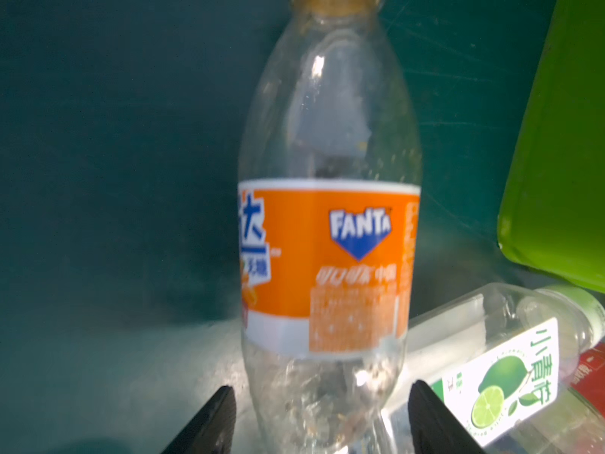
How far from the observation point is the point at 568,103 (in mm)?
131

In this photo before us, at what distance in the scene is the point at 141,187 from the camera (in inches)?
4.17

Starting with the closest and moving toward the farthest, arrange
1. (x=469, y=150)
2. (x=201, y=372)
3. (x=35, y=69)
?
(x=35, y=69)
(x=201, y=372)
(x=469, y=150)

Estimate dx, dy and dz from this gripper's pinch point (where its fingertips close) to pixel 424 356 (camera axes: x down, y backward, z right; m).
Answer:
(0.002, -0.028, 0.055)

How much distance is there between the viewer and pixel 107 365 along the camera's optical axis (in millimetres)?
109

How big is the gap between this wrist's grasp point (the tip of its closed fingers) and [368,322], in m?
0.040

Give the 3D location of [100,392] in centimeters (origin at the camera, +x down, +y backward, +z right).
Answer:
(6.6, -10.9, -8.6)

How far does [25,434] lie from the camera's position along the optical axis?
10.4 centimetres

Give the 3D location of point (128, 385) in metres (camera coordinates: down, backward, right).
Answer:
(0.065, -0.111, -0.075)

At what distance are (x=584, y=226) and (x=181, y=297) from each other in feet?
0.632

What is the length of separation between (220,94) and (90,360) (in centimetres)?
11.4

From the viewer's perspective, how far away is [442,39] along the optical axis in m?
0.130

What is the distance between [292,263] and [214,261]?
0.060 m

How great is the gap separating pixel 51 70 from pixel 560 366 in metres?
0.262

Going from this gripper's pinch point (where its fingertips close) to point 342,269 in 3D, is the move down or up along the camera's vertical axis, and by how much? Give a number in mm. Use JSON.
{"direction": "up", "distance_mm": 47}

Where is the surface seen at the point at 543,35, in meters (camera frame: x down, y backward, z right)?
(-0.103, -0.145, 0.140)

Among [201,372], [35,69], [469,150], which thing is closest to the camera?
[35,69]

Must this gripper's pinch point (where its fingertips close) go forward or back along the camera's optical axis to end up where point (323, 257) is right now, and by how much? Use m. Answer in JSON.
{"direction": "back", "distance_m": 0.023}

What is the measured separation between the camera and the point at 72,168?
0.327 ft

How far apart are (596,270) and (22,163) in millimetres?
241

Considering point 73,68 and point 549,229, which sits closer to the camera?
point 73,68

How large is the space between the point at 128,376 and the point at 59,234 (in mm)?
60

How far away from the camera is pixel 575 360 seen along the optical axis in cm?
13.1

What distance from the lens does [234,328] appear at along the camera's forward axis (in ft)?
0.395

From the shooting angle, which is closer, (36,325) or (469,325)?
(36,325)

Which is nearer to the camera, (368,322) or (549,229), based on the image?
(368,322)

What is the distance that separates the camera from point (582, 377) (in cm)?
13.8
